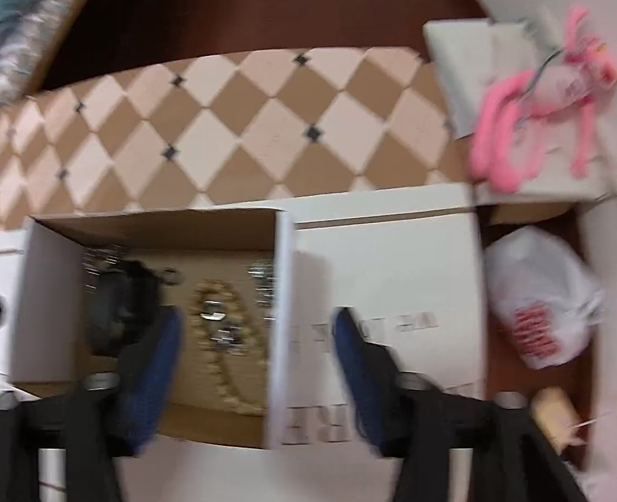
### Between the spot at pixel column 310, row 176 and the plastic bag located at column 543, row 299, what's the distance (inches)? A rough figure will do. Write numbers in words.
twenty inches

### Tell me how far into the scene the plastic bag located at column 543, row 299 sits, measured from the camera. (in inches) A rough figure will do. Write numbers in words.
twenty inches

### Which has the larger distance to the camera, the spot at pixel column 357, row 119 or the spot at pixel column 141, row 263?
the spot at pixel column 357, row 119

### Tell me how far into the scene the spot at pixel column 344, row 442 sits, measured from the camera. (in inches) A rough figure will do. Write numbers in words.
eight inches

### What's the depth of the spot at pixel column 310, row 176 in this frame (inches)? A rough figure will do. Write numbers in words.
ten inches

